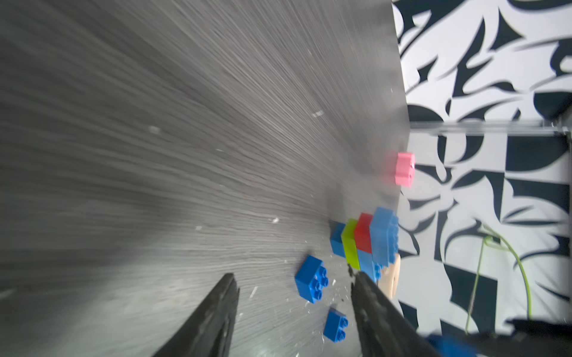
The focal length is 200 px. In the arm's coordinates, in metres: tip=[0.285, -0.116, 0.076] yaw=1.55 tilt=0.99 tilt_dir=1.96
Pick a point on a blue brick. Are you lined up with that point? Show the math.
Blue brick: at (312, 280)
Going straight down, the gripper lands at: (215, 246)
Error right in the picture ≈ 0.101 m
Error up in the picture ≈ -0.072 m
Picture right, in the arm's axes = (cos(yaw), sin(yaw)) = (cos(1.55), sin(1.55)) = (0.021, 1.000)
Picture up, in the arm's axes = (-sin(yaw), cos(yaw)) = (-1.000, 0.021)
Move = error right × picture right + error up × picture up = 0.101 × (0.021, 1.000) + (-0.072) × (-1.000, 0.021) = (0.074, 0.099) m
Goal = tip + move = (0.285, -0.116) + (0.074, 0.099) = (0.359, -0.017) m
Length of the move = √(0.074² + 0.099²) = 0.124 m
Lined up (within 0.02 m)? 0.124 ≥ 0.02, so no
